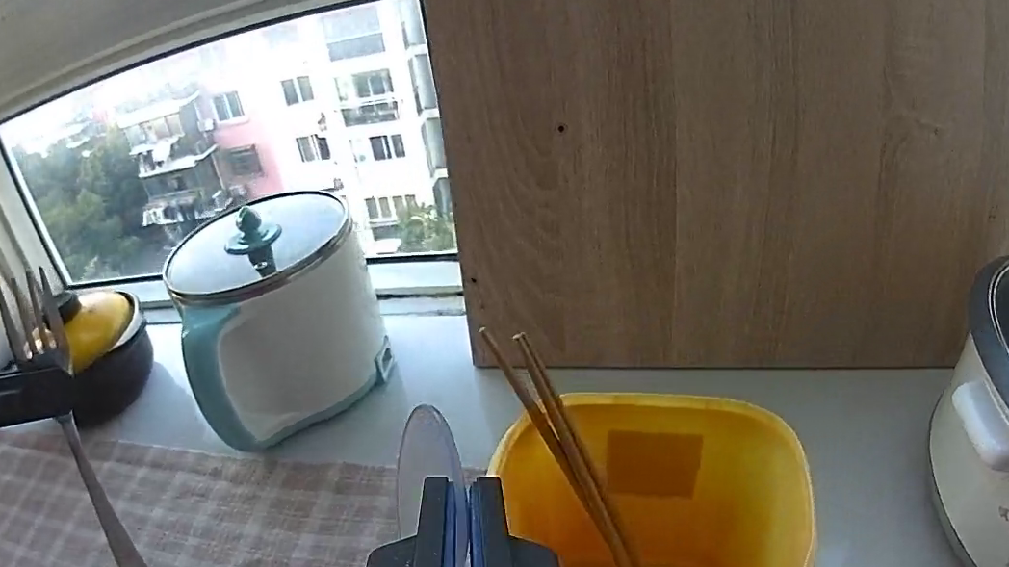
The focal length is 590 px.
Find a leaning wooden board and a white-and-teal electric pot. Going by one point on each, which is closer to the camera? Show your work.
Leaning wooden board: at (743, 115), depth ≈ 36.7 cm
White-and-teal electric pot: at (281, 327), depth ≈ 43.0 cm
Depths: 36.7 < 43.0
Answer: leaning wooden board
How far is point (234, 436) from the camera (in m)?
0.434
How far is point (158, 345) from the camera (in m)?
0.642
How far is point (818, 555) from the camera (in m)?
0.324
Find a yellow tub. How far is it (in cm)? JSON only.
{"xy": [666, 520], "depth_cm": 31.9}
